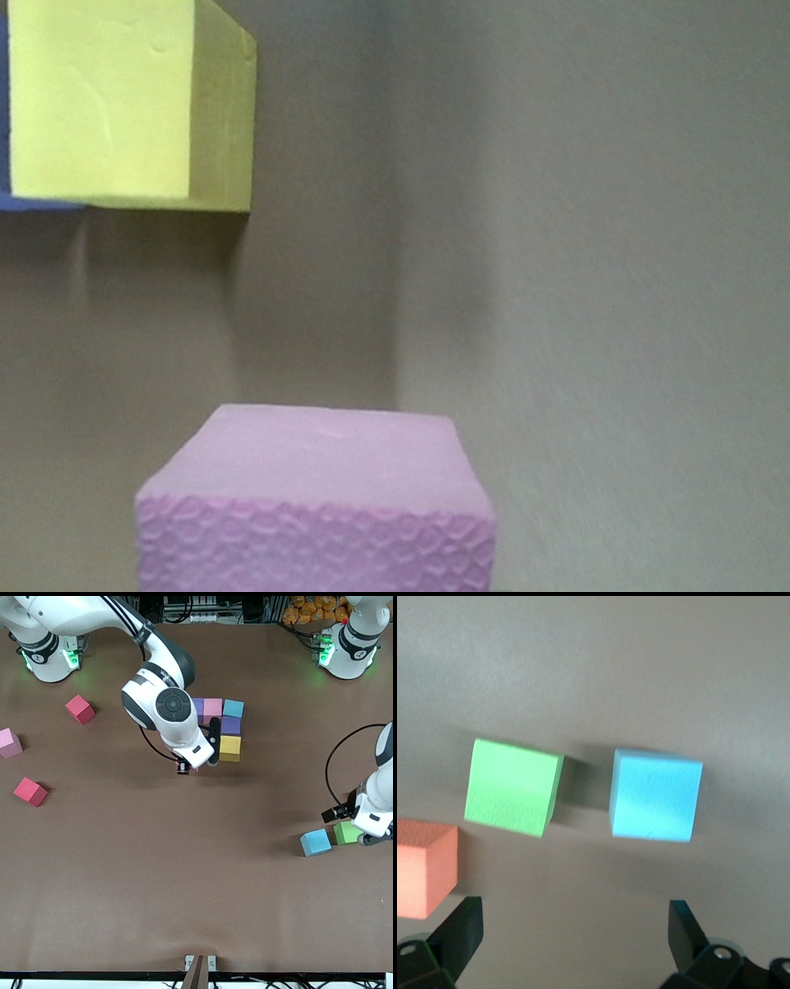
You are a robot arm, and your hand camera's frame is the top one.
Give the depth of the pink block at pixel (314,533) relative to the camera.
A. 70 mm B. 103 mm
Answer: B.
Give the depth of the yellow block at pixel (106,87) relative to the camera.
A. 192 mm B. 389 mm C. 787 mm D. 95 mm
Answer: A.
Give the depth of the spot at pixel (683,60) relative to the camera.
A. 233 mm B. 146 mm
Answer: A.
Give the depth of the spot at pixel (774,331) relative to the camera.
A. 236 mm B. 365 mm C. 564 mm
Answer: A.
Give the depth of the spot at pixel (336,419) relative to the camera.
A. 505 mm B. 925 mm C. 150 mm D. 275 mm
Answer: C.
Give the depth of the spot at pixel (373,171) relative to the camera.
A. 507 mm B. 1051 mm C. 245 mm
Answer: C.
